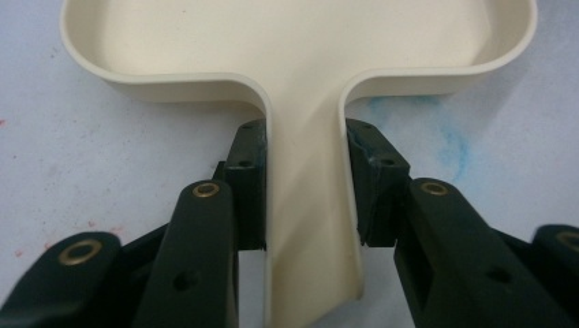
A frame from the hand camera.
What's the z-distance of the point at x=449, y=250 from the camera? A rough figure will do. The distance between the lens and the point at x=449, y=250 is 5 cm.
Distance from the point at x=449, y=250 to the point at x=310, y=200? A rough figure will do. The Euclidean distance from the point at x=310, y=200 to the point at x=449, y=250 measures 5 cm.
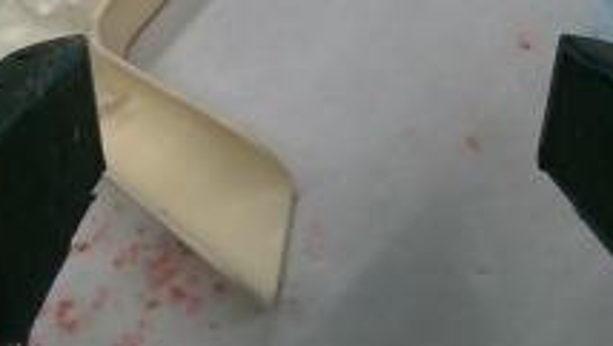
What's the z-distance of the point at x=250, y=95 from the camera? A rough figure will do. The distance between the lens and the point at x=250, y=95 is 17 cm.
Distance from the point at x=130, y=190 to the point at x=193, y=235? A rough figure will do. The Euclidean distance from the point at x=193, y=235 to the point at x=130, y=190 measures 2 cm.
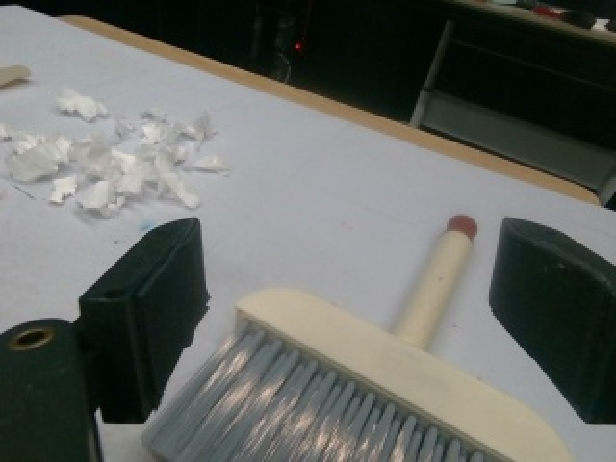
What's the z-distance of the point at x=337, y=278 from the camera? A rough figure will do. The distance between the lens and the point at x=337, y=278 is 26 cm.
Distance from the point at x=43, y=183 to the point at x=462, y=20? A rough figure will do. The Euclidean distance from the point at x=462, y=20 to the point at x=43, y=183 measures 105 cm.
